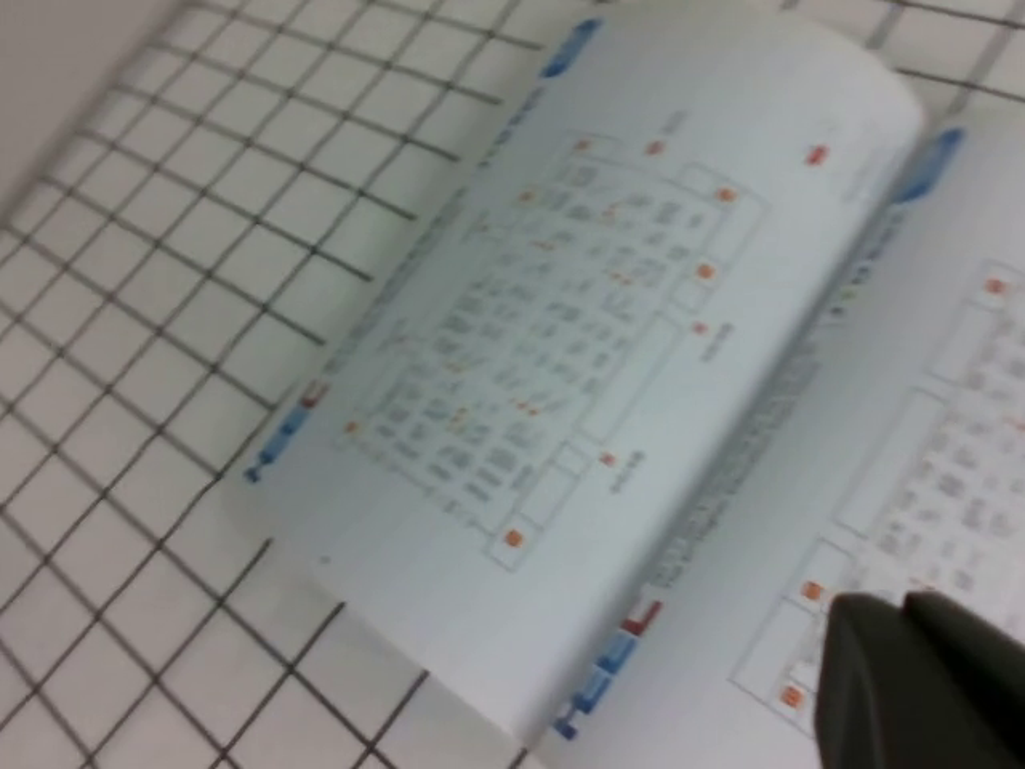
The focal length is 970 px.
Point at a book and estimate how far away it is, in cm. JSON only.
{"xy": [681, 385], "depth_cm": 38.7}
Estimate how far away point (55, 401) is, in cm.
50.8
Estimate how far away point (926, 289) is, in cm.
36.0
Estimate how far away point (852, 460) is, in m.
0.34
